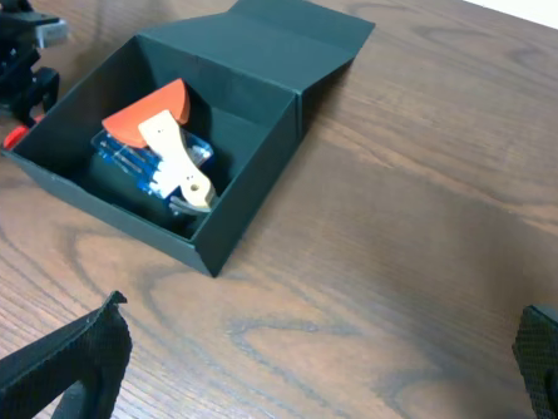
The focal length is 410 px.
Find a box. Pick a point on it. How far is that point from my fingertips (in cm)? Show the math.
Where the fingertips would meet: pixel (317, 340), depth ≈ 9.5 cm
Box: pixel (253, 55), depth ≈ 45.5 cm
Forward = object depth - fingertip depth = 45.5 - 9.5 = 36.0 cm
Right of the fingertips ≈ -7.2 cm
Down from the fingertips ≈ -18.6 cm
Total distance = √(forward² + right² + down²) = √(36.0² + (-7.2)² + (-18.6)²) = 41.2 cm
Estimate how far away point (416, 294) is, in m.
0.382
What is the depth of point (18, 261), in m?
0.382
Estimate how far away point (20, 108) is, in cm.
37.8
